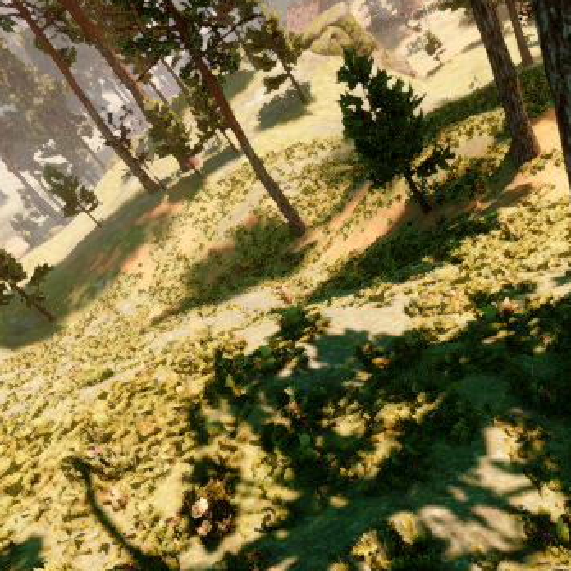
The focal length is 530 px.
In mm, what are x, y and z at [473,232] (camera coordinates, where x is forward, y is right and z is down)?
(15652, 5594, -1489)

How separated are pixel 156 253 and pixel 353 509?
3310cm

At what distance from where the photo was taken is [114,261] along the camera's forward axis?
40211mm

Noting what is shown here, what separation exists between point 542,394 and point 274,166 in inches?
1260

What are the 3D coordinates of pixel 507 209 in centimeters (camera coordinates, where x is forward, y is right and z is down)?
(1594, 671, -220)

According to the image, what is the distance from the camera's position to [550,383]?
753 centimetres

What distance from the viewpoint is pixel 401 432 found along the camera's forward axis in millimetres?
7408

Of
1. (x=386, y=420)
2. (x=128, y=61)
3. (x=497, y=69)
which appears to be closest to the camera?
(x=386, y=420)

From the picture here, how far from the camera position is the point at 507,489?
20.3ft

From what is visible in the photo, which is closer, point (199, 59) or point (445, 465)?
point (445, 465)

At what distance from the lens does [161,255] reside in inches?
1463

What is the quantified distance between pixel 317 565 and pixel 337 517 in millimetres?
930

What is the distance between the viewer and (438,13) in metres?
81.8

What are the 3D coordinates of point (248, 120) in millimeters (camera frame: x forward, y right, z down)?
(48483, -3029, -13868)

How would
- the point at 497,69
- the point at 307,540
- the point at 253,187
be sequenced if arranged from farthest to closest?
1. the point at 253,187
2. the point at 497,69
3. the point at 307,540

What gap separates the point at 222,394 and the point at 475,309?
17.9 ft

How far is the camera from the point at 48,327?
38.8 m

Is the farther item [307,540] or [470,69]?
[470,69]

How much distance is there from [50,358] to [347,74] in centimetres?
2329

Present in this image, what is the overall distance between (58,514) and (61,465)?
798 millimetres

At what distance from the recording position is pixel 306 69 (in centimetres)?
5028

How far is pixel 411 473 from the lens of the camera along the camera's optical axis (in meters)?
6.49
